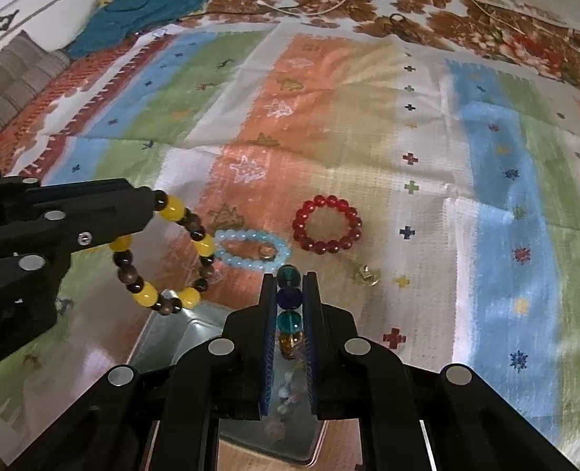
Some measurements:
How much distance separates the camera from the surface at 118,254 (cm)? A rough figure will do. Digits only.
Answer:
13
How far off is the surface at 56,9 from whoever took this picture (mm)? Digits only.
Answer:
634
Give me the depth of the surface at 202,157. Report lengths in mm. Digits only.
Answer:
383
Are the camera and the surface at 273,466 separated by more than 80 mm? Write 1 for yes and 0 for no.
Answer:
1
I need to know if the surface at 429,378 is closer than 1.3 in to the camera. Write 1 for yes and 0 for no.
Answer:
0
